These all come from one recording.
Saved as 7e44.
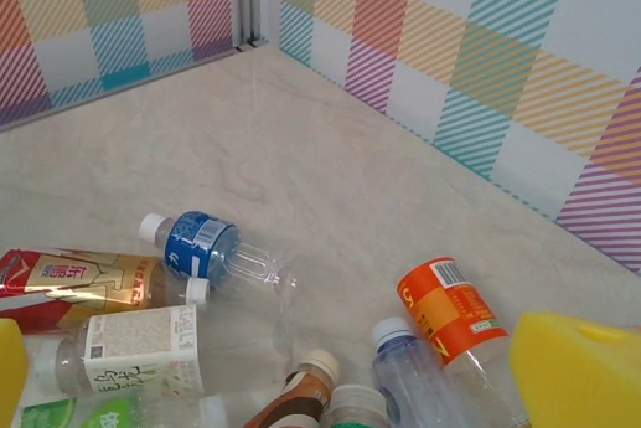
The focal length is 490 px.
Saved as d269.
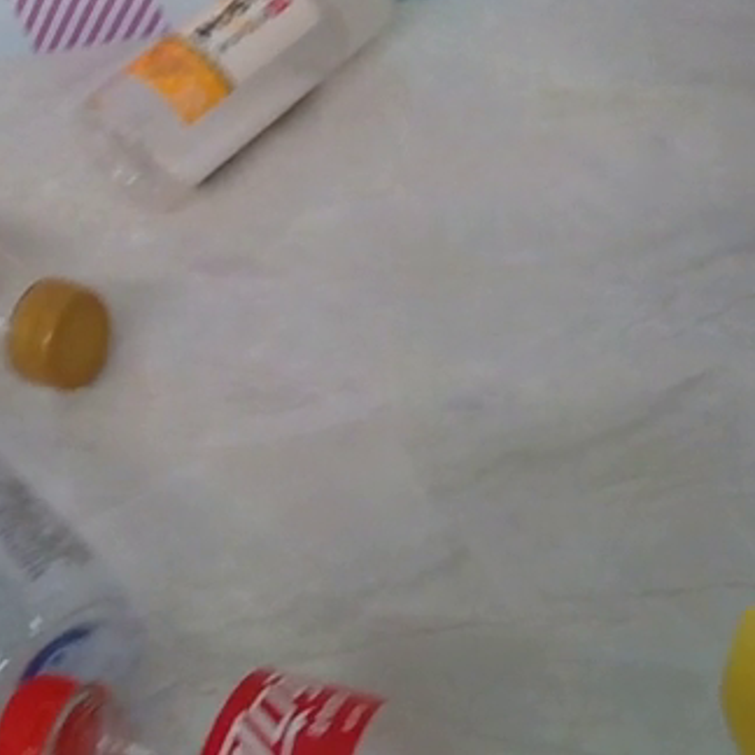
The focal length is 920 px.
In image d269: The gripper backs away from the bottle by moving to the right.
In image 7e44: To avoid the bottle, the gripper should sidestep left.
